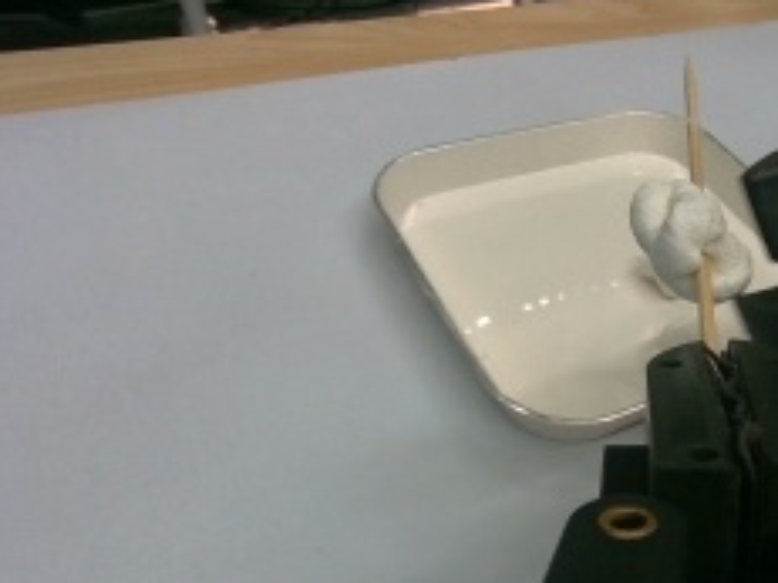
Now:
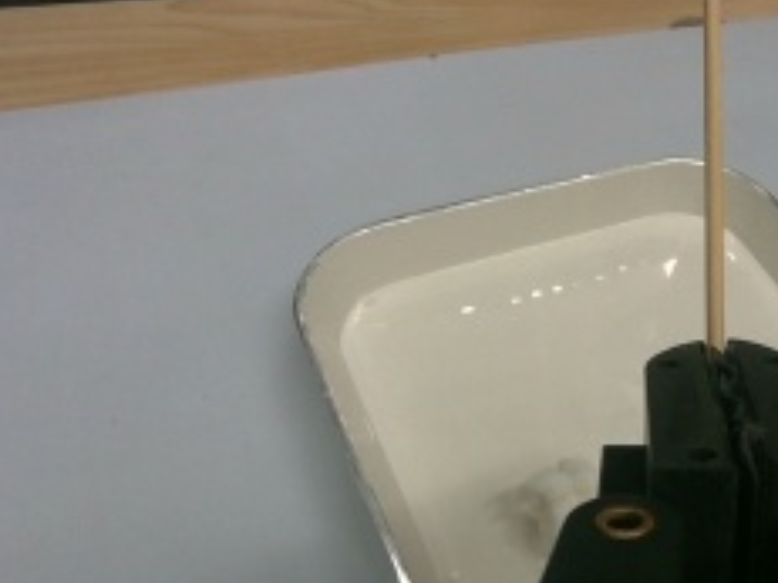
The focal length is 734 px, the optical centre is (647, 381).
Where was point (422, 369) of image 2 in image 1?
[464, 245]
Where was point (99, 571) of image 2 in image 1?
[256, 354]
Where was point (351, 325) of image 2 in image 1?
[410, 220]
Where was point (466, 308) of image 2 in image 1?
[492, 210]
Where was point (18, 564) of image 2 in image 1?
[204, 350]
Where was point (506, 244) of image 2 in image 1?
[519, 170]
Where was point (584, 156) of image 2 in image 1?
[574, 120]
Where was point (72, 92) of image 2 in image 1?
[188, 93]
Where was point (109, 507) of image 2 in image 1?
[258, 321]
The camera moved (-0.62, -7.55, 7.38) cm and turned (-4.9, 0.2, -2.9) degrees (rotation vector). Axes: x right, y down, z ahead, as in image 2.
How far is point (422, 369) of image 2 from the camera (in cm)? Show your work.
Match in image 1: (464, 245)
Lens distortion: small
Without the rotation = (464, 245) rotated by (4.9, -0.2, 2.9) degrees = (466, 169)
Parallax in y = 169 − 369 = -200 px
Pixels from centre = 169 − 381 = -212 px
Depth = (focal length × move down − pixels from centre × move ahead) ÷ parallax = (734 × (-7.55) − (-212) × 7.38) ÷ (-200) = (-5541.7 − (-1564.56)) ÷ (-200) = -3977.14 ÷ (-200) = 19.9 cm
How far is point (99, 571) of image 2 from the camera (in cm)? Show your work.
Match in image 1: (256, 354)
Lens distortion: small
Without the rotation = (256, 354) rotated by (4.9, -0.2, 2.9) degrees = (253, 271)
Parallax in y = 271 − 571 = -300 px
Pixels from centre = 271 − 381 = -110 px
Depth = (focal length × move down − pixels from centre × move ahead) ÷ parallax = (734 × (-7.55) − (-110) × 7.38) ÷ (-300) = (-5541.7 − (-811.8)) ÷ (-300) = -4729.9 ÷ (-300) = 15.8 cm
